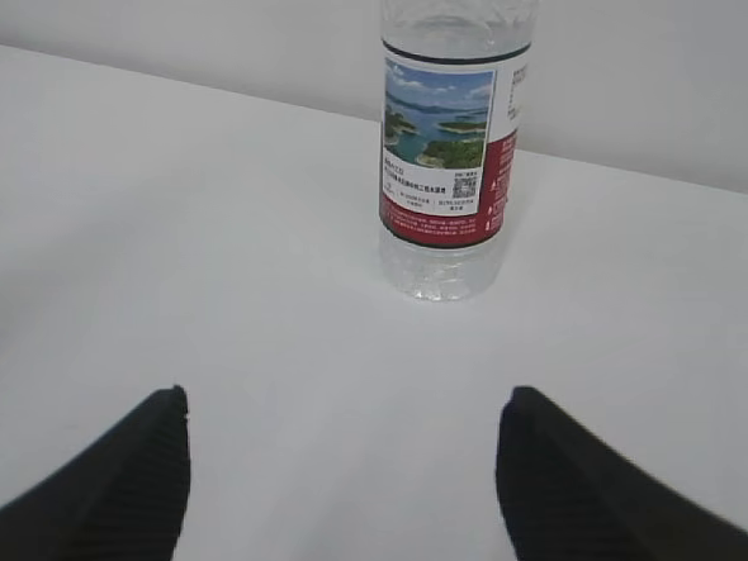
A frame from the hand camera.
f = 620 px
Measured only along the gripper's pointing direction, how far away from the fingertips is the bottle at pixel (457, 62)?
15.6cm.
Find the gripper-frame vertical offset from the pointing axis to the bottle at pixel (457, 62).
Up by 5.0cm.
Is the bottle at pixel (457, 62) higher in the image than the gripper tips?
Yes.
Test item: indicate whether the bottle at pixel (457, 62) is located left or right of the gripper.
Right.
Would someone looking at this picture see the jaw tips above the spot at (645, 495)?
Yes.
